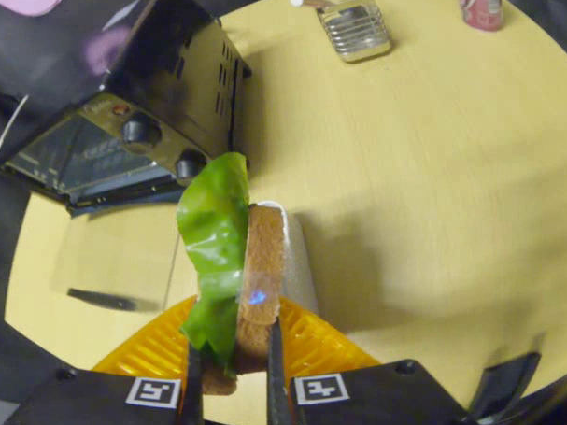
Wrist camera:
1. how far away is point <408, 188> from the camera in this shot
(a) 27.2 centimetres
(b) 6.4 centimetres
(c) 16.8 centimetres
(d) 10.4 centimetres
a
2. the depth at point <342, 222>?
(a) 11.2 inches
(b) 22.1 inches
a
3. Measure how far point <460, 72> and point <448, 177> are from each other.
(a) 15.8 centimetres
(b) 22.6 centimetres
a
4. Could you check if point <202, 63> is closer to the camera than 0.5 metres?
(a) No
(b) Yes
b
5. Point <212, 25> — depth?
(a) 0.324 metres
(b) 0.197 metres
a
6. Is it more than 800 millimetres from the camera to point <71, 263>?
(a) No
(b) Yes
a
